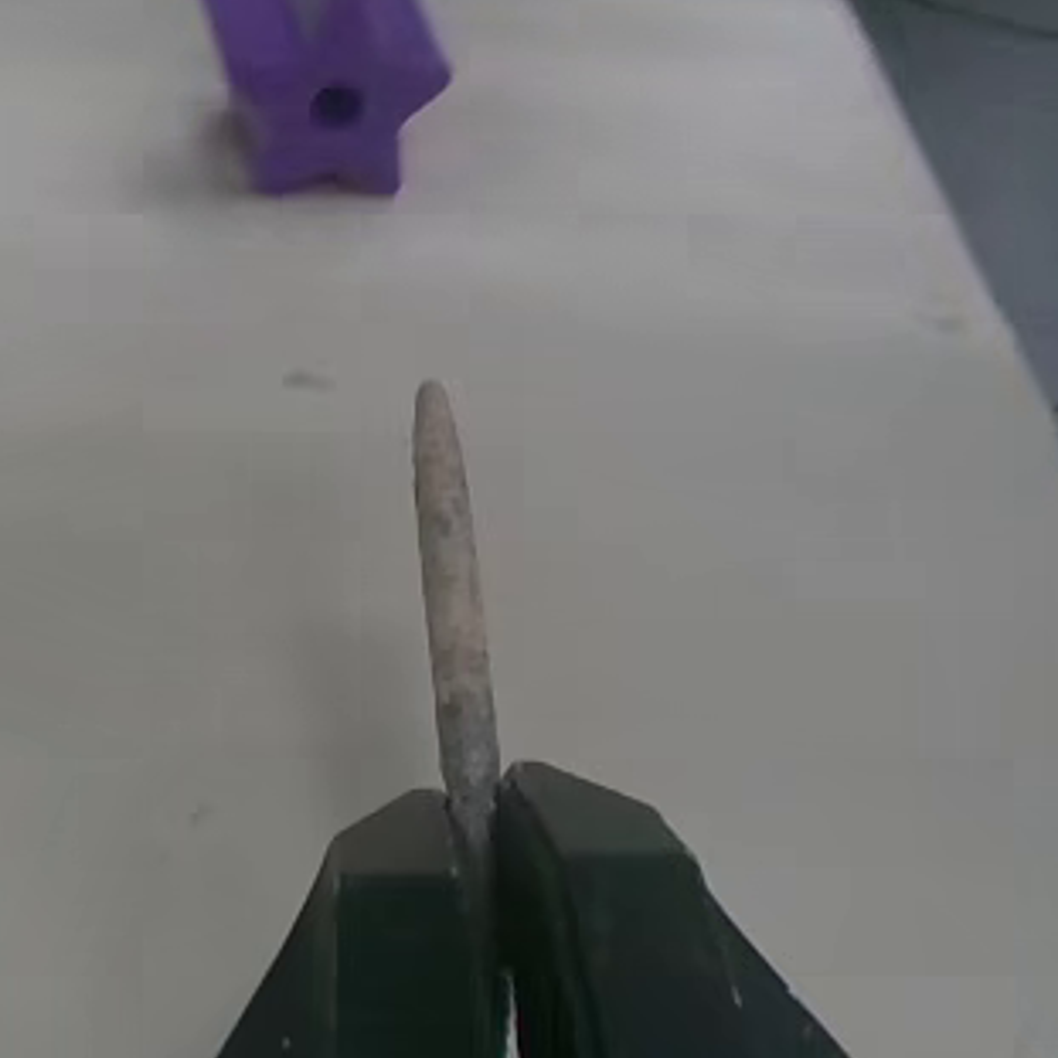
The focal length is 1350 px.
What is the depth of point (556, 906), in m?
0.079
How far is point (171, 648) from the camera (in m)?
0.140
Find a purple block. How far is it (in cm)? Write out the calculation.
Location: (328, 42)
Endpoints: (228, 80), (428, 24)
Size in pixels = sqrt((428 - 228)^2 + (80 - 24)^2) = 208 px
Real size: about 3.0 cm
Distance = focal length * real size / size in pixels = 1350 * 3.0 / 208 = 19.5 cm
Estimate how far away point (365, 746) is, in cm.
13.4
